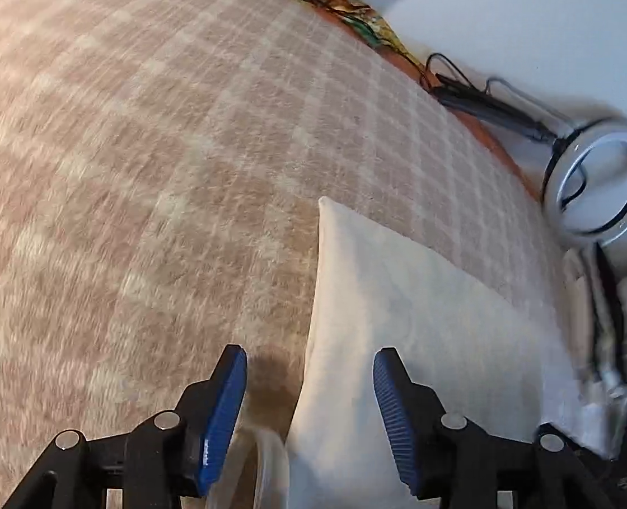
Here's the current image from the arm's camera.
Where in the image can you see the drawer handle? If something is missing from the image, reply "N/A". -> N/A
Point to the checked blanket. If something is missing from the image, reply "N/A". -> (83, 166)
